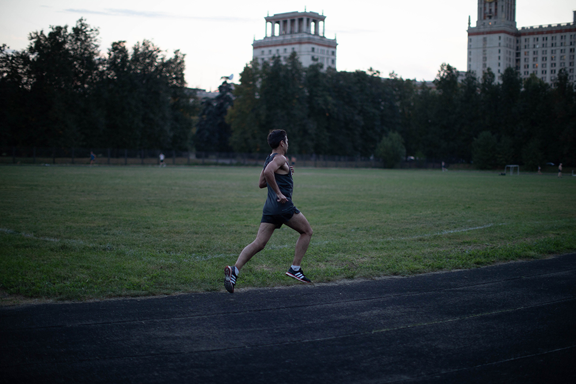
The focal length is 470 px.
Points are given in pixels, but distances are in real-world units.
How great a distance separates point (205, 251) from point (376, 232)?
4164mm

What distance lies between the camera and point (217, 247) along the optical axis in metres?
8.73

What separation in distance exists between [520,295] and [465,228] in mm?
5687

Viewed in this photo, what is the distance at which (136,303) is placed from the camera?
5.46 metres

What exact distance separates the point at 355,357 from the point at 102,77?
2776 inches

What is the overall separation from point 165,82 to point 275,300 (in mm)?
69458

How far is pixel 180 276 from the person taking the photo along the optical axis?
660 cm

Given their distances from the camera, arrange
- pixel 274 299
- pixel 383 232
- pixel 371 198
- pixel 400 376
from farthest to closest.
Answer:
1. pixel 371 198
2. pixel 383 232
3. pixel 274 299
4. pixel 400 376

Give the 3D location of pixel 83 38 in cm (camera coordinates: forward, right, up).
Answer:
(6372, -2751, 2066)

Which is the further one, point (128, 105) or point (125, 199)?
point (128, 105)

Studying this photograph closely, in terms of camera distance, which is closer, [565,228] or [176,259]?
[176,259]

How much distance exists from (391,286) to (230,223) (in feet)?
20.3

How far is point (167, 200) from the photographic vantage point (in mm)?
16938

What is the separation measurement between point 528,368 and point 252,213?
10.6 m

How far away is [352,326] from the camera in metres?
4.80

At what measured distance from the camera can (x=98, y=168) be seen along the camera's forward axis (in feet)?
156

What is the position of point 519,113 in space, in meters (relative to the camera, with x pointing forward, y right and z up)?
(74.69, 36.51, 12.34)

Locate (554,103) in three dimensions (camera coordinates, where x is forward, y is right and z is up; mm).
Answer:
(69375, 39052, 12891)

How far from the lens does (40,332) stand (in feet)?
14.7

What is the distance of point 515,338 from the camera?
14.8 feet

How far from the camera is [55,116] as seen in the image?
5941cm

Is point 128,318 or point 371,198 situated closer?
point 128,318

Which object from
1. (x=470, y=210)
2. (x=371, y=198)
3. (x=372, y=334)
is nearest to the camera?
(x=372, y=334)
